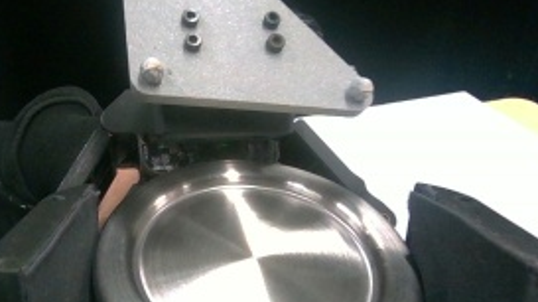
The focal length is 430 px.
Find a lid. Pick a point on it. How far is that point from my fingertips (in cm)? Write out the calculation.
Where the fingertips would meet: at (248, 210), depth ≈ 11.2 cm
Lid: at (257, 285), depth ≈ 8.0 cm
Ahead = object depth − fingertip depth = 8.0 − 11.2 = -3.2 cm
Right of the fingertips ≈ -0.1 cm
Down from the fingertips ≈ 1.2 cm
Straight-line distance = √(ahead² + right² + down²) = √((-3.2)² + (-0.1)² + 1.2²) = 3.4 cm
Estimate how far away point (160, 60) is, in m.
0.102
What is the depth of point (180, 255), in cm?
8.4
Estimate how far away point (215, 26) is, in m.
0.107
